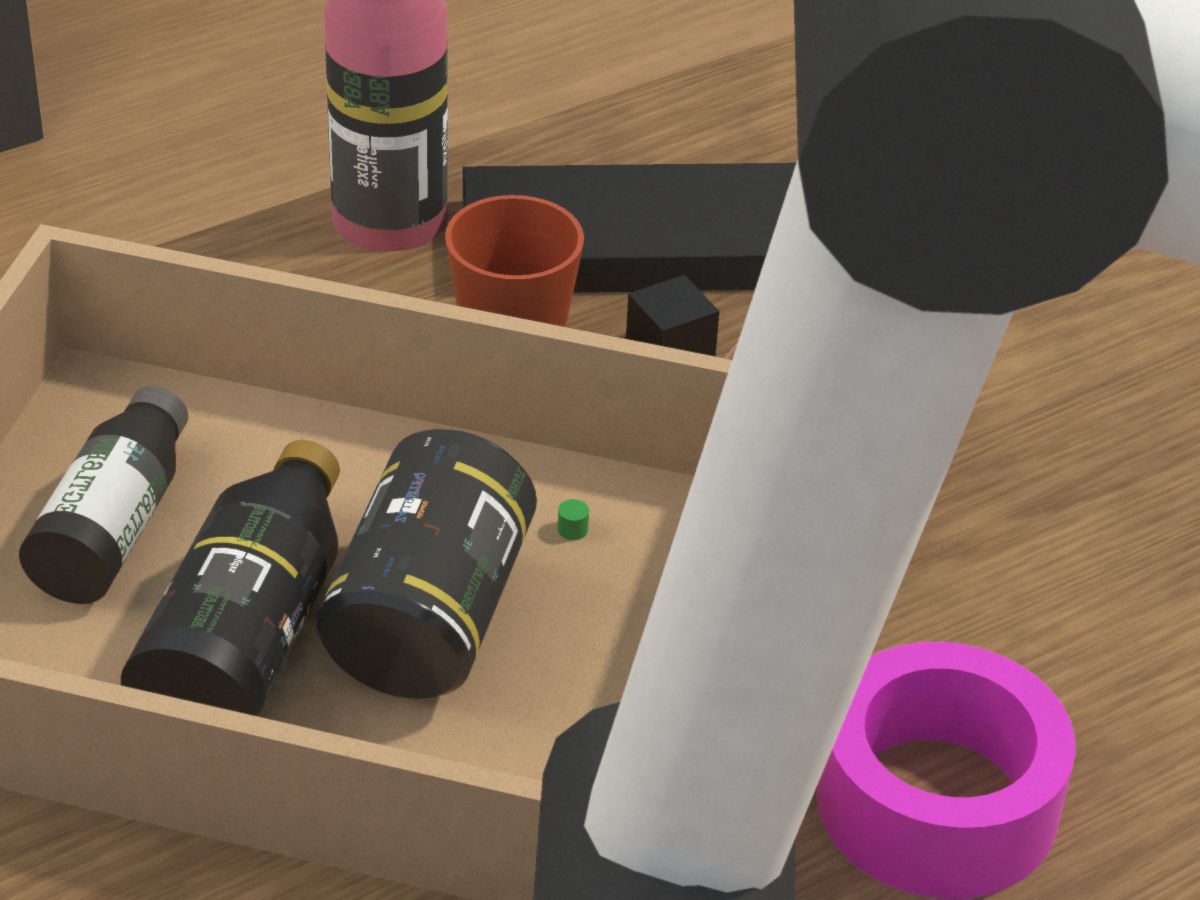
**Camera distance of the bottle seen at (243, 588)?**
1.17 m

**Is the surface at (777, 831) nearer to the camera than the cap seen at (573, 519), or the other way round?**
the surface at (777, 831)

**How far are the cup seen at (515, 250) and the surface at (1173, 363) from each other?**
0.36 m

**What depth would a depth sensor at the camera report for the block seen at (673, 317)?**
1.37 m

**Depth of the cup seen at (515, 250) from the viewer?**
1.38 m

